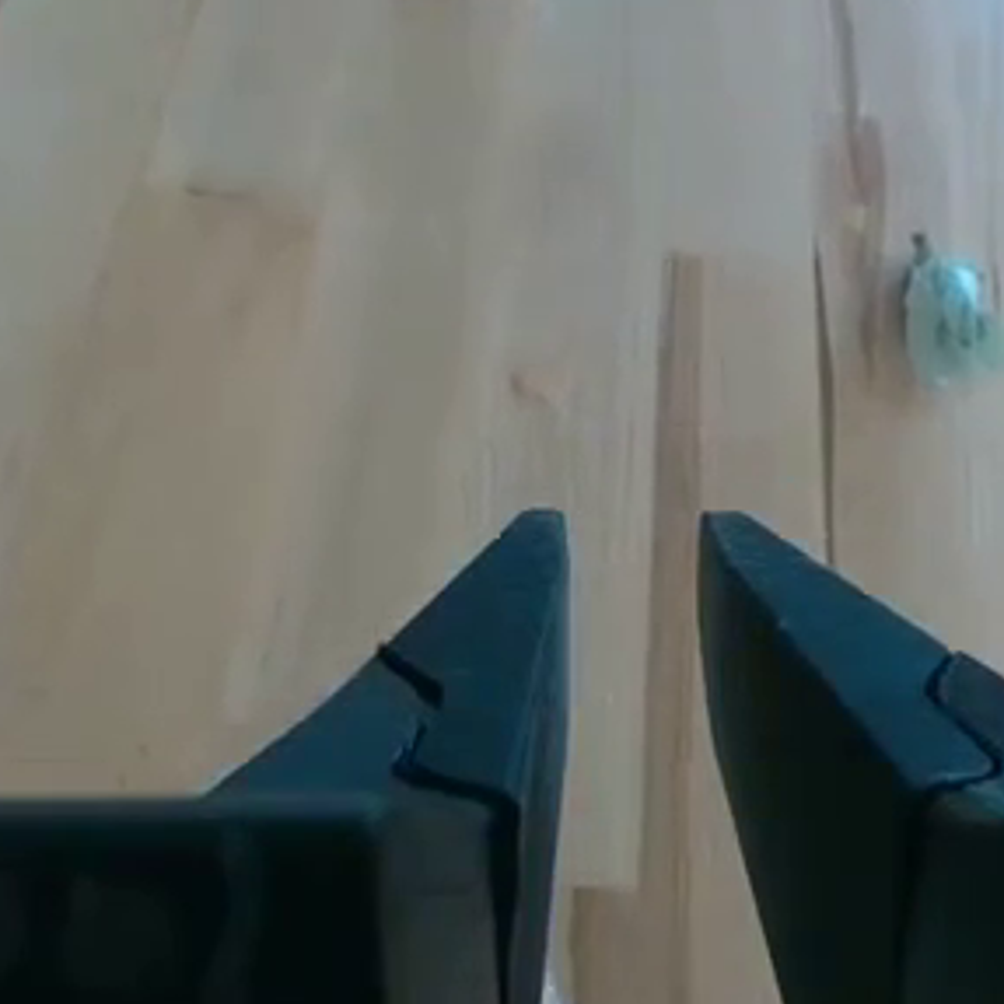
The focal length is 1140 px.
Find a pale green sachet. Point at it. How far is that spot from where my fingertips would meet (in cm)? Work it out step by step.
Where the fingertips would meet: at (659, 575), depth ≈ 10.9 cm
Pale green sachet: at (963, 348), depth ≈ 29.6 cm
Forward = object depth - fingertip depth = 29.6 - 10.9 = 18.7 cm
Right of the fingertips ≈ 9.7 cm
Down from the fingertips ≈ -2.7 cm
Straight-line distance = √(forward² + right² + down²) = √(18.7² + 9.7² + (-2.7)²) = 21.2 cm
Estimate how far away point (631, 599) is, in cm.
25.3
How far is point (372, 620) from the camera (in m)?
0.237
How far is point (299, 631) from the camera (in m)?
0.232
